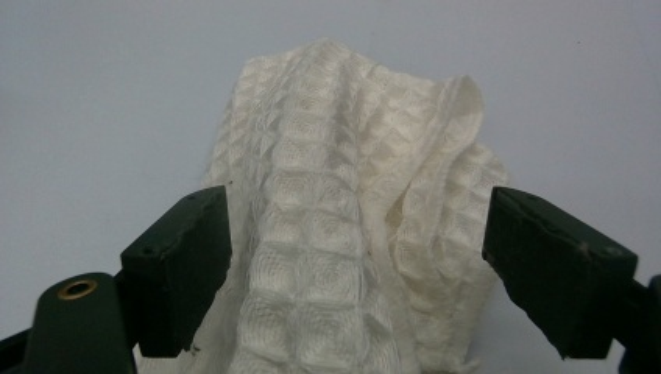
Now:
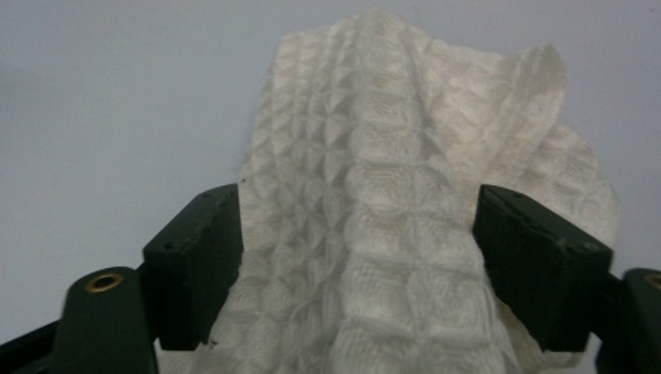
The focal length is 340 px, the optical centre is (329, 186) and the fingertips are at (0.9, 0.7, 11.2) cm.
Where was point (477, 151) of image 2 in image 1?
[405, 164]
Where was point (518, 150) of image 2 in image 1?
[441, 163]
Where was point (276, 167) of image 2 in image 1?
[230, 176]
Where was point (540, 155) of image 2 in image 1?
[461, 168]
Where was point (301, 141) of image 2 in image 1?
[248, 153]
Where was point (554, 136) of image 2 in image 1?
[473, 152]
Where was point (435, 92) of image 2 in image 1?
[373, 112]
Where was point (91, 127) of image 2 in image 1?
[73, 137]
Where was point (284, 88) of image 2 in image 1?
[242, 106]
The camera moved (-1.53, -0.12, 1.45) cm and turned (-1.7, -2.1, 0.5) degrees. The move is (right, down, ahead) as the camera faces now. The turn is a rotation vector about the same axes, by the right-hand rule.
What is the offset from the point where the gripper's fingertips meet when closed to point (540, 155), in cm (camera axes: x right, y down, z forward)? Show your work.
Match in image 1: (461, 168)
Lens distortion: small
Corrected for the turn = (461, 168) rotated by (1.7, 2.1, -0.5) degrees = (476, 156)
Disparity in x = 476 − 540 = -64 px
Pixels from centre = 476 − 329 = 147 px
Depth = (focal length × move right − pixels from centre × move ahead) ÷ disparity = (340 × (-1.53) − 147 × 1.45) ÷ (-64) = (-520.2 − 213.15) ÷ (-64) = -733.35 ÷ (-64) = 11.5 cm
Right of the camera = (x − centre x) × depth ÷ focal length = (540 − 329) × 11.5 ÷ 340 = 7.1 cm
Down from the camera = (y − centre y) × depth ÷ focal length = (155 − 186) × 11.5 ÷ 340 = -1.0 cm
Offset = (right, down, depth) − fingertips = (7.1, -1.0, 11.5) − (0.9, 0.7, 11.2) = (6.2, -1.7, 0.3) cm
Between the fingers? no
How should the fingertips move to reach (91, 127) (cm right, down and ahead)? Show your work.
Match in image 1: (73, 137)
Lens distortion: small
Corrected for the turn = (73, 137) rotated by (1.7, 2.1, -0.5) degrees = (90, 130)
Disparity in y = 130 − 127 = 3 px, too small to triangulate
Depth by eye ≈ 16.7 cm
Right of the camera ≈ -11.8 cm
Down from the camera ≈ -3.0 cm
Offset = (right, down, depth) − fingertips = (-11.8, -3.0, 16.7) − (0.9, 0.7, 11.2) = (-12.7, -3.7, 5.5) cm
Between the fingers? no
